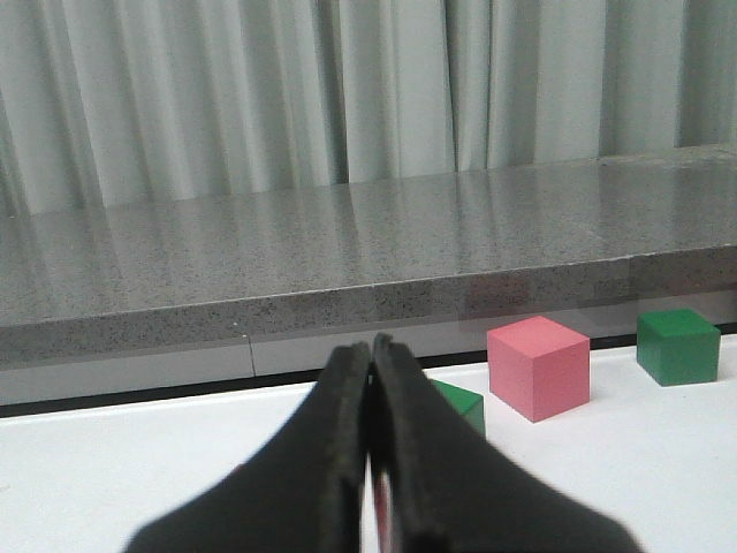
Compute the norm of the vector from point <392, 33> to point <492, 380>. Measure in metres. 0.661 m
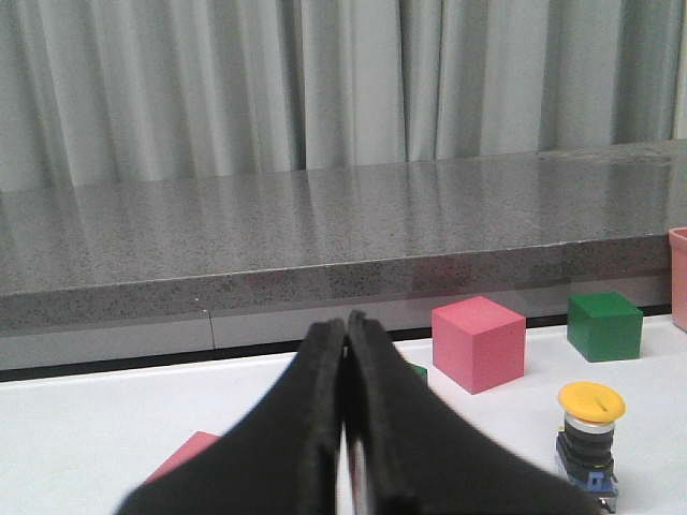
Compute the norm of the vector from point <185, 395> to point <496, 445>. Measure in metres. 0.490 m
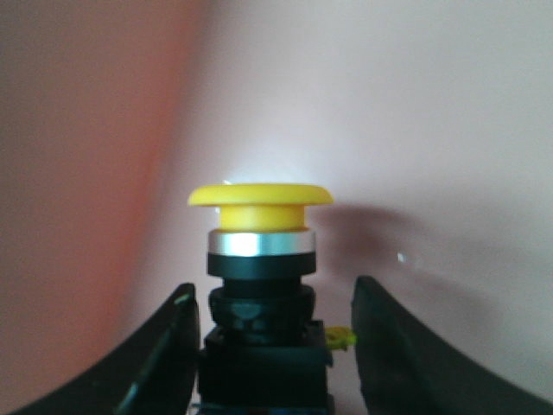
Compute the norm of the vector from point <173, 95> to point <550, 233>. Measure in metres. 0.154 m
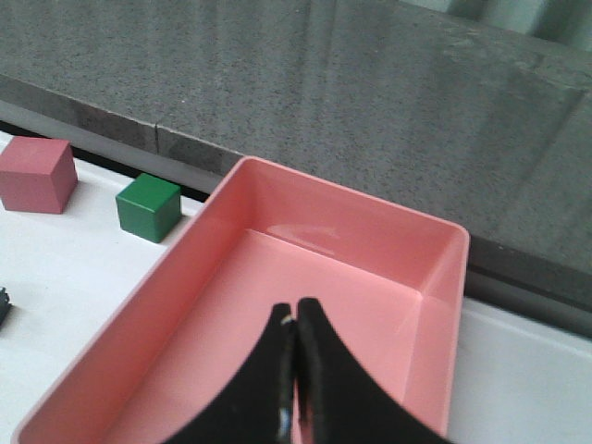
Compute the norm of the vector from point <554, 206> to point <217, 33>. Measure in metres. 0.517 m
